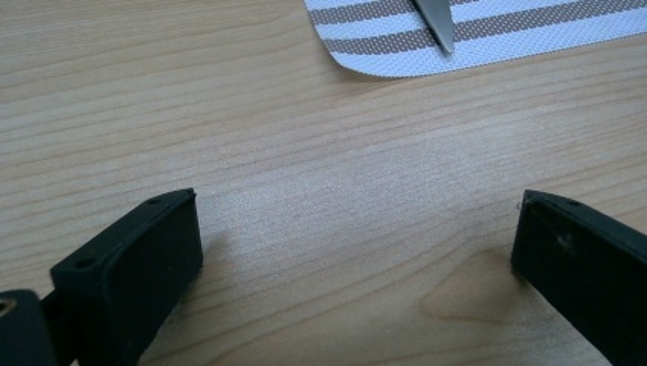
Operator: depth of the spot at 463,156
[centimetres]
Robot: 11.5
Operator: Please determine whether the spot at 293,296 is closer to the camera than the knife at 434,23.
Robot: yes
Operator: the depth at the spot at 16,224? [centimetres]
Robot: 10.3
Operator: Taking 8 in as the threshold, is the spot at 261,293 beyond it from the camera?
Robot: no
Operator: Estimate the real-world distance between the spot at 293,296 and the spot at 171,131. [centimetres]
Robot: 7.3
